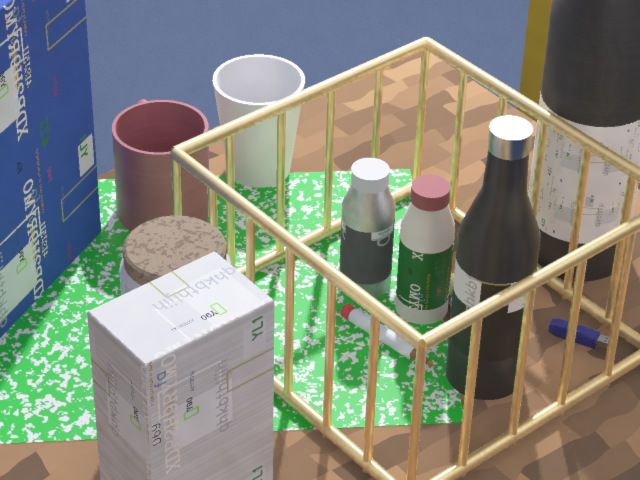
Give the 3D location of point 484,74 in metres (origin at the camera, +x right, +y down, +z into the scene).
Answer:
(0.132, -0.133, 1.382)

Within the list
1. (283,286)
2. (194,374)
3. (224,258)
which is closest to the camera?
(194,374)

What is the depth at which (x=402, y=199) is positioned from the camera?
1508 mm

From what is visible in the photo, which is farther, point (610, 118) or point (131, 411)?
point (610, 118)

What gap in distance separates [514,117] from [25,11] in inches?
14.24

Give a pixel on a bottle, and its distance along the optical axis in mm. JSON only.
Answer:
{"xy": [425, 252], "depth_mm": 1338}

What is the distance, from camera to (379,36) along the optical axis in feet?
10.08

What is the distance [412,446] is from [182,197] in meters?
0.36

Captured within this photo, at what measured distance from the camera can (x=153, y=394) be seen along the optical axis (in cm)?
109.0

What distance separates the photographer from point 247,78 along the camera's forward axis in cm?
152.3

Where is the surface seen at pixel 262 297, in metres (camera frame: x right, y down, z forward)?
(-0.037, 0.037, 1.123)

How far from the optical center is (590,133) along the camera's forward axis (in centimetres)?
134.0

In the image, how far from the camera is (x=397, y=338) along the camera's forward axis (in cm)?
135.2

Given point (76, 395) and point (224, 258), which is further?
point (76, 395)

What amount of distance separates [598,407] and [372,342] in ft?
0.76

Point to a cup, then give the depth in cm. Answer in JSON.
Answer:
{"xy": [262, 137], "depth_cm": 148.1}

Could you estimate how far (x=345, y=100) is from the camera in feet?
5.37

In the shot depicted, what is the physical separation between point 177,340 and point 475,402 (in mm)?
313

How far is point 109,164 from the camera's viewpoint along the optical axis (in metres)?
2.75
